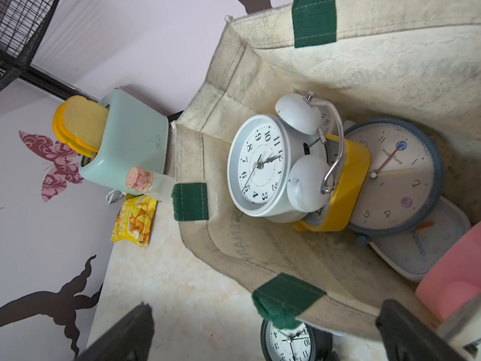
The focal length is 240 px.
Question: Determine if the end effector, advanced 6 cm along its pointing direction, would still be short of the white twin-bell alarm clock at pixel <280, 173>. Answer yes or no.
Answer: Yes

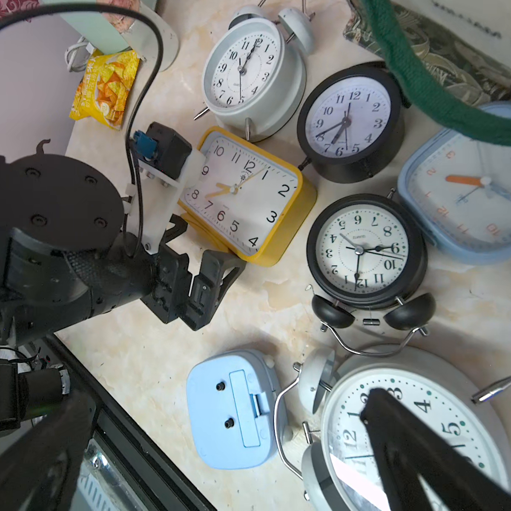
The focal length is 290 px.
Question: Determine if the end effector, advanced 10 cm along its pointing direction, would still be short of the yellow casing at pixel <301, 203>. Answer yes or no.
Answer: Yes

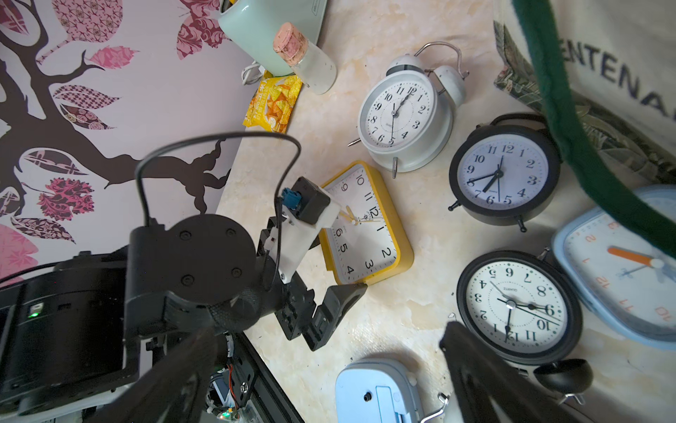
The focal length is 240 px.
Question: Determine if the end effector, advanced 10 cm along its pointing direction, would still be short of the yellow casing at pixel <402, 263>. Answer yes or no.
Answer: Yes

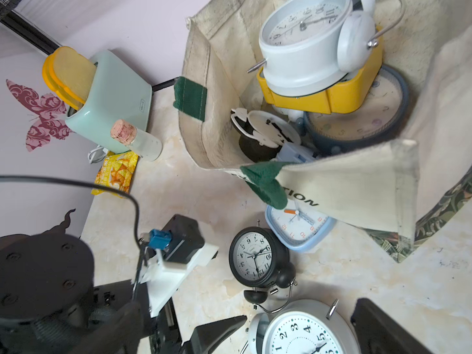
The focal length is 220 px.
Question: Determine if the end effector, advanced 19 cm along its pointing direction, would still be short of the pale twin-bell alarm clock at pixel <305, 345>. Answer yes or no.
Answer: No

